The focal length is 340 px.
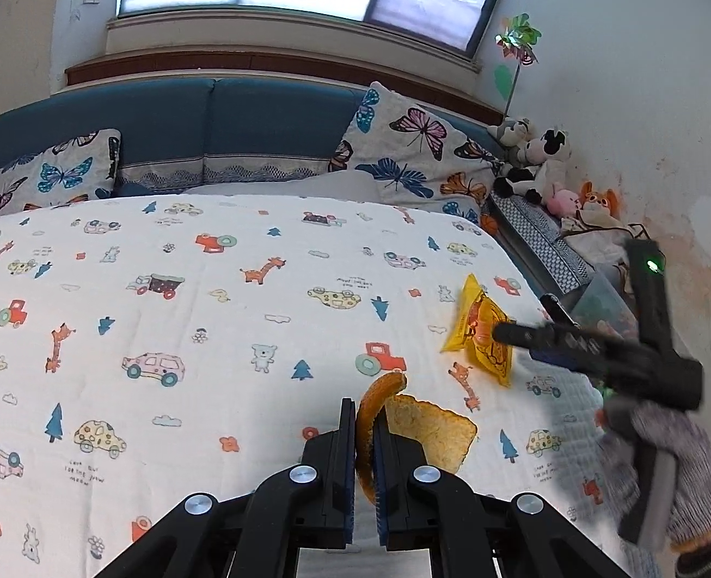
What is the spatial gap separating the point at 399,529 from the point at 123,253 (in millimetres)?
363

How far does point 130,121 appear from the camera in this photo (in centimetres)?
83.9

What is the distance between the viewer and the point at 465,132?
1.184 meters

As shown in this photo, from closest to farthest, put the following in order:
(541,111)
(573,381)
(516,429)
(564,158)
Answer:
(516,429)
(573,381)
(564,158)
(541,111)

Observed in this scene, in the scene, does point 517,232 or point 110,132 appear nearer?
point 110,132

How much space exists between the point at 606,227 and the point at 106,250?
1.286 m

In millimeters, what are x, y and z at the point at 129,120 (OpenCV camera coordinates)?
(-750, -594, 834)

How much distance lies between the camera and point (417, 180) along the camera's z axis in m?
1.073

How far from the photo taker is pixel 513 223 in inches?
45.64

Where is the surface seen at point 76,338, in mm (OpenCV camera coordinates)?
(-241, 34, 212)

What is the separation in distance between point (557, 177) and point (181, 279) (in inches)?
51.48

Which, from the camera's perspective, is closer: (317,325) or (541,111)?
(317,325)

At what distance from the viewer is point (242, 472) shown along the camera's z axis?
0.607 ft

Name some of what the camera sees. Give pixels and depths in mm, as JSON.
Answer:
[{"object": "blue sofa", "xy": [229, 114], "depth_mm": 946}, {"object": "printed bedsheet", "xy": [141, 310], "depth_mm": 253}]

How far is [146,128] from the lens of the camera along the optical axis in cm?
87.4

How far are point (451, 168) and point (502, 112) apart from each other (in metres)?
0.713

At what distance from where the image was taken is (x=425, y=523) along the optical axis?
5.7 cm

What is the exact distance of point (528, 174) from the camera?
114.8cm
